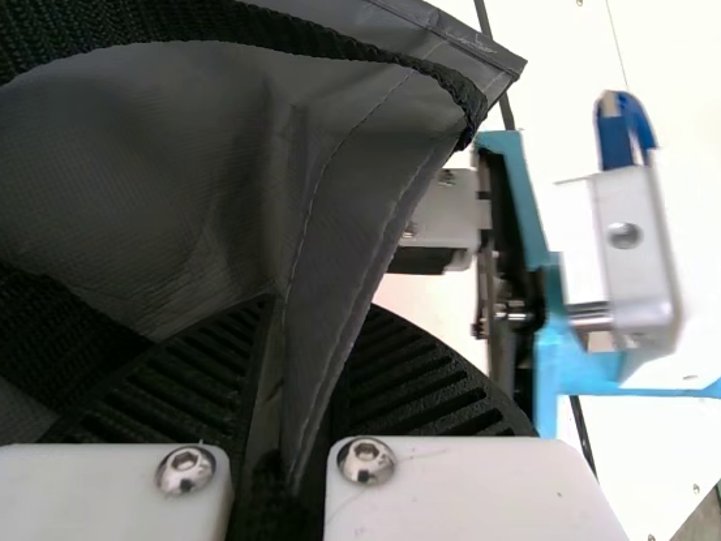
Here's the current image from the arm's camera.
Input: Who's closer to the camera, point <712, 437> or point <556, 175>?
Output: Point <556, 175> is closer.
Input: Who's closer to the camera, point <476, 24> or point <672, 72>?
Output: Point <476, 24> is closer.
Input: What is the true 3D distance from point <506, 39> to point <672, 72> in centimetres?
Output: Best guess: 28.0 centimeters.
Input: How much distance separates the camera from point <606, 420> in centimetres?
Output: Maybe 57.0 centimeters.
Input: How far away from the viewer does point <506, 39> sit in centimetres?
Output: 56.2 centimeters, roughly.
